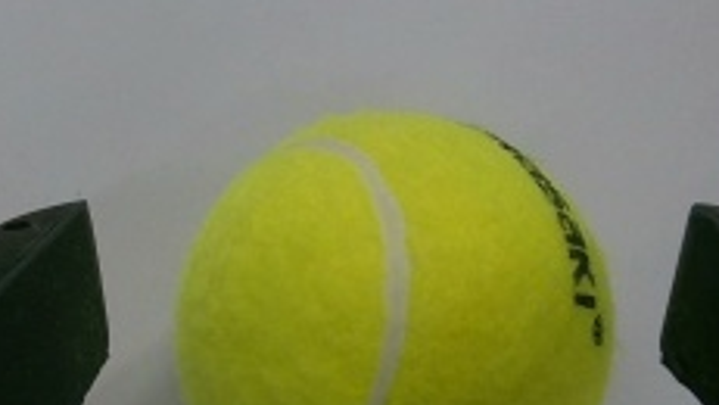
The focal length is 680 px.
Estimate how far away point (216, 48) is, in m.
0.152
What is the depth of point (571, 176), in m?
0.155
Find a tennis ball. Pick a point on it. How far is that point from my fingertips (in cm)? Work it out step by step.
Where the fingertips would meet: at (371, 266), depth ≈ 10.8 cm
Tennis ball: at (393, 303), depth ≈ 7.7 cm
Ahead = object depth − fingertip depth = 7.7 − 10.8 = -3.1 cm
Right of the fingertips ≈ 0.1 cm
Down from the fingertips ≈ 0.6 cm
Total distance = √(ahead² + right² + down²) = √((-3.1)² + 0.1² + 0.6²) = 3.2 cm
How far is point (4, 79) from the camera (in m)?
0.144
